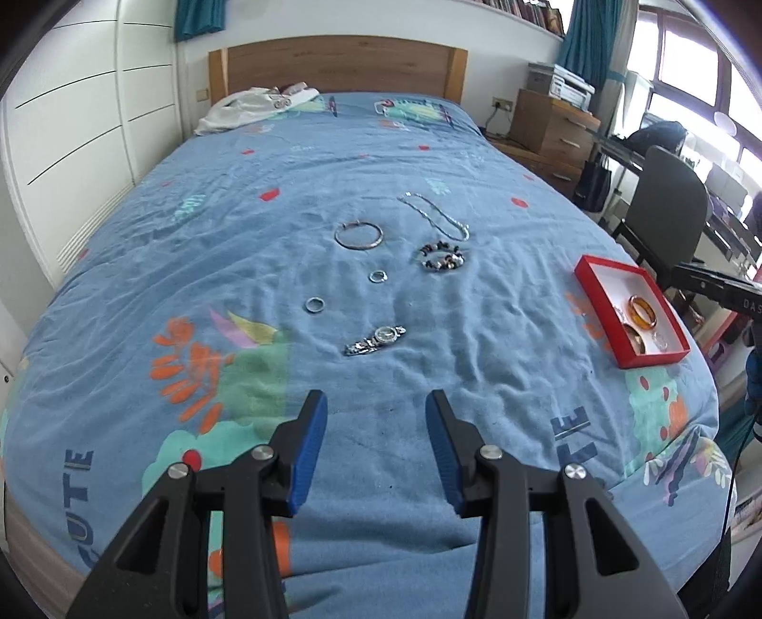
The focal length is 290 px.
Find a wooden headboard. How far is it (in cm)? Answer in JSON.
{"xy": [350, 74], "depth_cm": 124.3}
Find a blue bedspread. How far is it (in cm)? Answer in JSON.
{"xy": [178, 342], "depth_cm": 27.4}
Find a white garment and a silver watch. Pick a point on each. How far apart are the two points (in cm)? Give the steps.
White garment: at (242, 108), depth ~ 100.8 cm
Silver watch: at (385, 336), depth ~ 30.8 cm
Offset across the image ~ 121.5 cm
Depth offset = 100.8 - 30.8 = 70.0 cm
Total distance = sqrt(offset across the image**2 + depth offset**2) = sqrt(121.5**2 + 70.0**2) = 140.2 cm
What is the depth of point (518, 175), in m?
0.764
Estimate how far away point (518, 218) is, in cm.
52.1
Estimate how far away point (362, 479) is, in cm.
21.3
